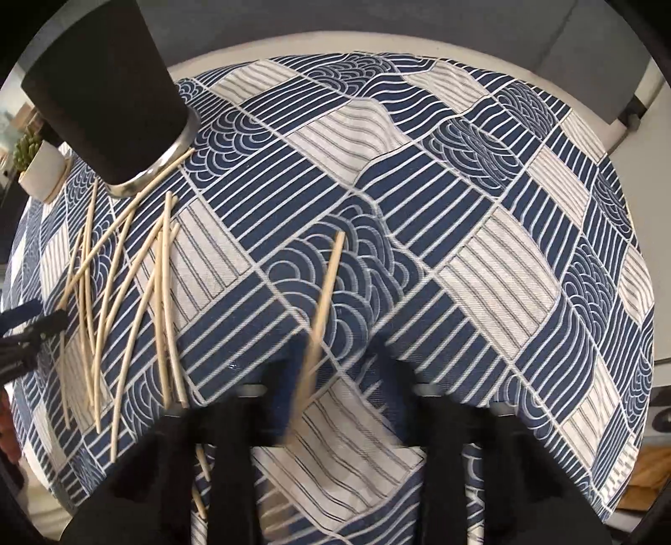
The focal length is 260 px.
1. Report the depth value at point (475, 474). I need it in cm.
10.2
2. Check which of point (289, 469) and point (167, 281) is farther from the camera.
point (167, 281)
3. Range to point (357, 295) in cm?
13.5
